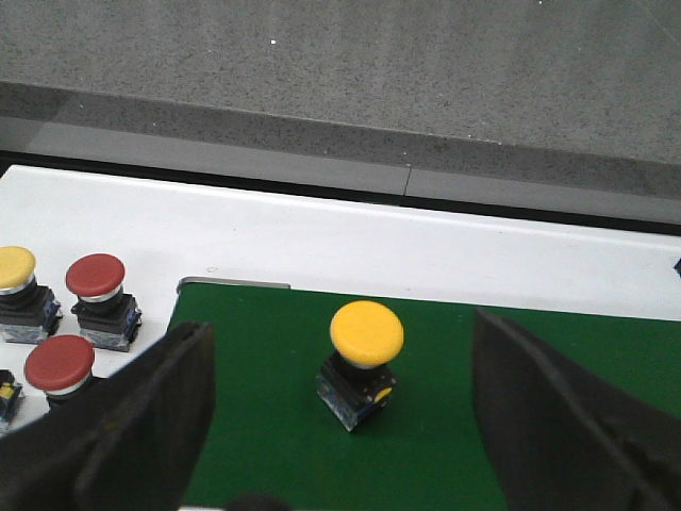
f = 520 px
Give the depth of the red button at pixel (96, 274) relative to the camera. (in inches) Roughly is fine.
The camera is 14 in from the red button at pixel (96, 274).

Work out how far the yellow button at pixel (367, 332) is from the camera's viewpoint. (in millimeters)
Maybe 267 mm.

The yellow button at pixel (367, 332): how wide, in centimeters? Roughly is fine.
Best guess: 4 cm.

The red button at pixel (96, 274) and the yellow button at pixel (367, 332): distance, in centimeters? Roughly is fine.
~21 cm

